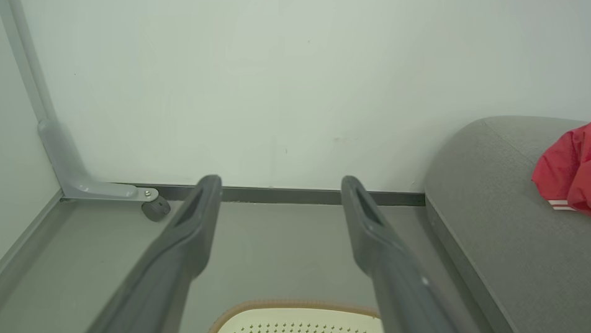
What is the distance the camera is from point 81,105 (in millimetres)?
610

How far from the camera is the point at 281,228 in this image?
75.8 cm

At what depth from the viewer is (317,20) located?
0.577 meters

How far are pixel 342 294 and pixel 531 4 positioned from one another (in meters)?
0.692

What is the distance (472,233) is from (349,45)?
0.448 meters

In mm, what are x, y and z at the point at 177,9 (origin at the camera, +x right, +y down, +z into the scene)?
(-212, -285, 535)

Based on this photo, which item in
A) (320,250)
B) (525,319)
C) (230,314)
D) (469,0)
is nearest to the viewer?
(230,314)

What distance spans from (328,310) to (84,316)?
1.439 feet

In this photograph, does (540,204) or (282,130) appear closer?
(540,204)

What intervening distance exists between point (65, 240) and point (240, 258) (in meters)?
0.392

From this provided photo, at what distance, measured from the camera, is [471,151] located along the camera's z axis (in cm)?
65.3

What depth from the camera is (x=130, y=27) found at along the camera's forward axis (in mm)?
541

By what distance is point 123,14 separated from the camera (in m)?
0.528

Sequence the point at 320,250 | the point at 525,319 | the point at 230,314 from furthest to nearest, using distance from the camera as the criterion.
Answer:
the point at 320,250, the point at 525,319, the point at 230,314

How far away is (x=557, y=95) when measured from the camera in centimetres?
72.9

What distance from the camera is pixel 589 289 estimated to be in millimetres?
407

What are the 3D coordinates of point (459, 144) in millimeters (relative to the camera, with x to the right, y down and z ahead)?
(365, -49, 689)

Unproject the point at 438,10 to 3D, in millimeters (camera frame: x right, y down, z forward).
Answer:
(273, -299, 590)

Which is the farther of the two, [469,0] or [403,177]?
[403,177]

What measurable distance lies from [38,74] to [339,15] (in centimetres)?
60.0

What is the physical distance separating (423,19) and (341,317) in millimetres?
564

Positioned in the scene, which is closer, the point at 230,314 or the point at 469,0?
the point at 230,314

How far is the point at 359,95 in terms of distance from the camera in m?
0.677
